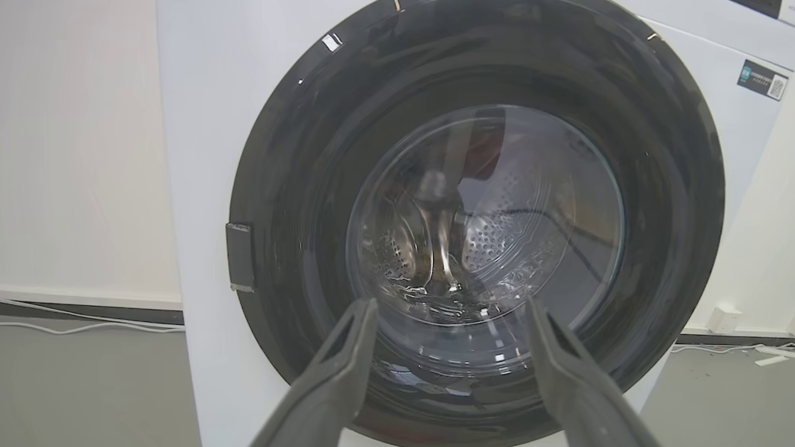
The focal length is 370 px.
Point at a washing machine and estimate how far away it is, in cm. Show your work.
Location: (455, 153)
Opposite edges: (178, 257), (714, 257)
Span in pixels = 714 - 178 = 536 px
True span ~ 52.9 cm
Depth = focal length * true span / span in pixels = 370 * 52.9 / 536 = 36.5 cm
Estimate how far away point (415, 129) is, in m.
0.317
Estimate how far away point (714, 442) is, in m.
0.792
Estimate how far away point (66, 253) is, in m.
0.839
